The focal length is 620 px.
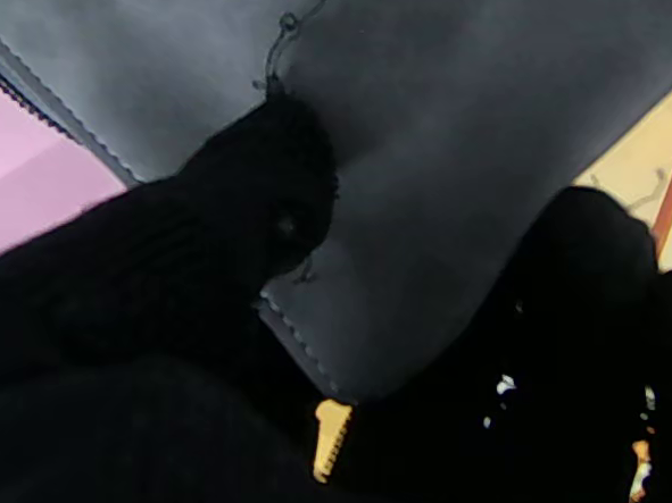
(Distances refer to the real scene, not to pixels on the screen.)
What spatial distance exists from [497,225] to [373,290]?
28 millimetres

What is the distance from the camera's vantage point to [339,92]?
0.413ft

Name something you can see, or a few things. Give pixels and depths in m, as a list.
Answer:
- pouch [441, 7]: 0.115 m

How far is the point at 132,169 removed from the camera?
15.2cm

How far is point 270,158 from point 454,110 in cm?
4.1

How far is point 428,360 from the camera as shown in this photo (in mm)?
125

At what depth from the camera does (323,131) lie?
0.407 feet

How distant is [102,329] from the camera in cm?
6.6

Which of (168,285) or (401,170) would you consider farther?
(401,170)

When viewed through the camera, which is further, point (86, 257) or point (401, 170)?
point (401, 170)

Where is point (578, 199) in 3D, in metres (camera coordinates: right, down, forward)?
(0.043, -0.009, 0.109)

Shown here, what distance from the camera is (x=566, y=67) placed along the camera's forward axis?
109mm

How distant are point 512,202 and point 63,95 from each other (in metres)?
0.112

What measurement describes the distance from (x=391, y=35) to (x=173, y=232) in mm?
67

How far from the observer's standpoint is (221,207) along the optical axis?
0.082 m

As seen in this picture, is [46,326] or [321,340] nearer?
[46,326]

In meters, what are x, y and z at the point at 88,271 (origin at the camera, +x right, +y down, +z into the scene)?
(-0.027, 0.002, 0.069)

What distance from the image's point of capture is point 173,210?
78 mm
